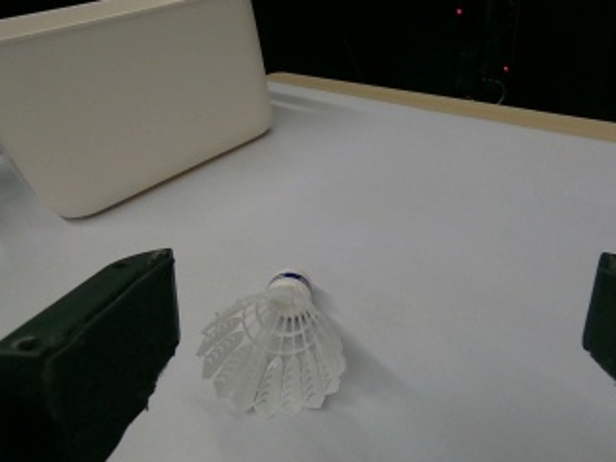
Relative to the camera, is the shuttlecock at x=274, y=347 nearer than pixel x=222, y=210?

yes

what depth is pixel x=384, y=355 at
In inches, please.

8.5in

Quick one: depth of pixel x=351, y=51 in inches?

65.6in

What's the straight distance from the shuttlecock at x=274, y=347 over to pixel x=222, y=210 in inches?

6.6in

Does pixel x=330, y=126 or pixel x=520, y=235 sit farther from the camera?

pixel x=330, y=126

